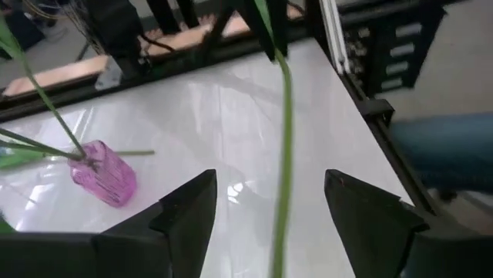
Which way should I slide the crop box to centre the pink vase, left or right?

left

Suppose the left side of the image were blacked out. Would the pink vase be hidden?

yes

